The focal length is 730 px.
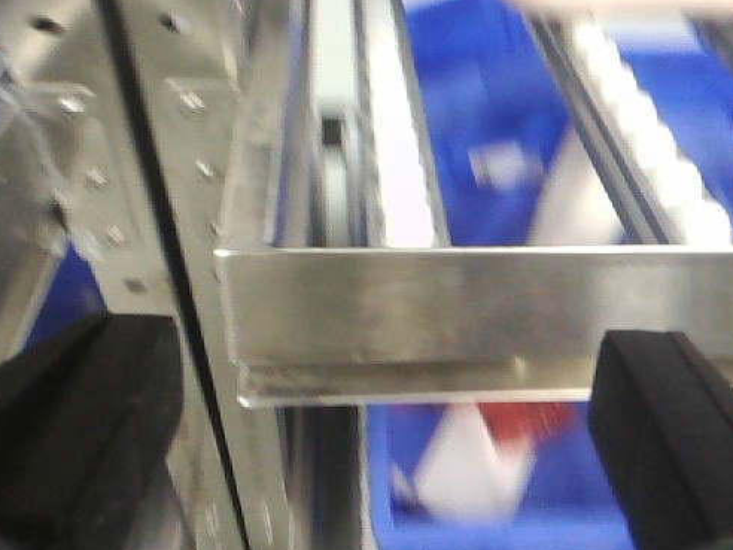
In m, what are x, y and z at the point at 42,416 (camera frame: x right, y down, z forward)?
(-0.039, 0.017, 0.091)

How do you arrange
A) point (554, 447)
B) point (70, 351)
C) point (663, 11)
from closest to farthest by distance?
point (70, 351), point (663, 11), point (554, 447)

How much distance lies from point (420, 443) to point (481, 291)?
0.574m

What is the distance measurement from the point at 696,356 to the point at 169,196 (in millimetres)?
367

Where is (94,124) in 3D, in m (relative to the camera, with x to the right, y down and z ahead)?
(-0.139, -0.077, 0.375)

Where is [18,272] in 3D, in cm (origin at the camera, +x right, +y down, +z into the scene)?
(-17.7, -0.2, 38.2)

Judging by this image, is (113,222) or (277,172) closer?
(277,172)

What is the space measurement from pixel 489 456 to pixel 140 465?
30.58 inches

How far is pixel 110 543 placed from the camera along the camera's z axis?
0.305ft

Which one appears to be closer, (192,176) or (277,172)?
(277,172)

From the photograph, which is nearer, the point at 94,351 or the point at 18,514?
the point at 18,514

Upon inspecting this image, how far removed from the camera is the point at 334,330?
1.026ft

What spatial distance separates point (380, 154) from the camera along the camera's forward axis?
379 mm

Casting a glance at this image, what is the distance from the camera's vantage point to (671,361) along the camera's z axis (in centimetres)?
10.2

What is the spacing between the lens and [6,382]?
91 mm

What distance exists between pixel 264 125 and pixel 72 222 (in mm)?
151

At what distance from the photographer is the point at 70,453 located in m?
0.086

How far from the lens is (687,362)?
0.101 metres

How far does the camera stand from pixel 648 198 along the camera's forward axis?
374 millimetres

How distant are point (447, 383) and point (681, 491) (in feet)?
0.843

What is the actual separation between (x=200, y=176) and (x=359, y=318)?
15.7cm

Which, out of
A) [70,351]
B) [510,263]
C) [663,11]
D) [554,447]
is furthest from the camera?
[554,447]

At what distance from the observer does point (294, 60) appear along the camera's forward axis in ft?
1.377
